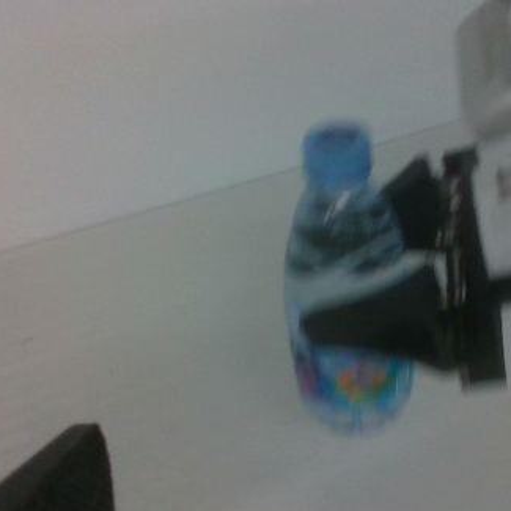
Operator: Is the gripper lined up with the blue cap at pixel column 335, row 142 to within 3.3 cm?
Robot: Yes
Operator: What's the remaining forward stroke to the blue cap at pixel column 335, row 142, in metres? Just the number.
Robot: 0.235
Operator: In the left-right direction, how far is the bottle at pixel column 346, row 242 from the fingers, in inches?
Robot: right by 0.5
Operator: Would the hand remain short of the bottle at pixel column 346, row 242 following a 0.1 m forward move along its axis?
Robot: Yes
